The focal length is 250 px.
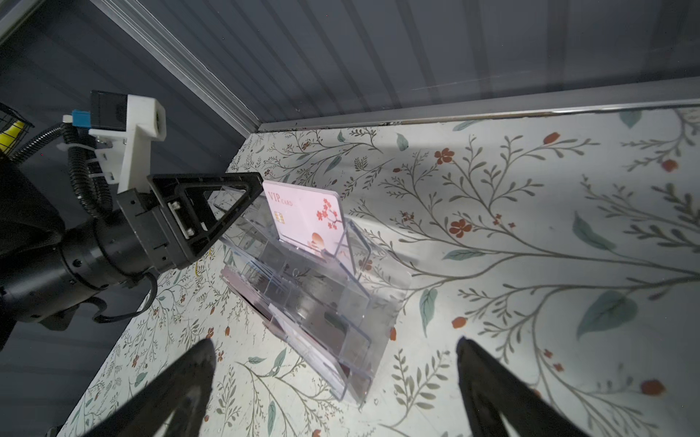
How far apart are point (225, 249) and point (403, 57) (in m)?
0.370

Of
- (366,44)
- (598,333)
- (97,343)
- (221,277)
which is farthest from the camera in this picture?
(97,343)

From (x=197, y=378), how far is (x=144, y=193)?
0.574ft

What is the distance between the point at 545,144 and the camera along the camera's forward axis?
0.191 meters

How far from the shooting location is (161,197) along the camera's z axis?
17.3cm

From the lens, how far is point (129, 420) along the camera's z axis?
5.9 cm

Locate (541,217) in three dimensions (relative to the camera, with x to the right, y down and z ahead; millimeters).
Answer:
(143, 3, 171)

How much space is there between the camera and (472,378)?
8.8 cm

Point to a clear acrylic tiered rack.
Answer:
[322,287]

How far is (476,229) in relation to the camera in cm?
19.3

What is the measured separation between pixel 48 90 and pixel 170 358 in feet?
1.549

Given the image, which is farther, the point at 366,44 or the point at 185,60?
the point at 185,60

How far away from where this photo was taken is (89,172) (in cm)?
20.1

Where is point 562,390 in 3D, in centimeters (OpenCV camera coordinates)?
(12.0, 8.8, 13.0)

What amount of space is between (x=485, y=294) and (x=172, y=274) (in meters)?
0.538

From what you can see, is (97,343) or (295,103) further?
(97,343)

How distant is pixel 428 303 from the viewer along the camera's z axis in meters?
0.189

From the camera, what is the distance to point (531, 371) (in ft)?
0.460
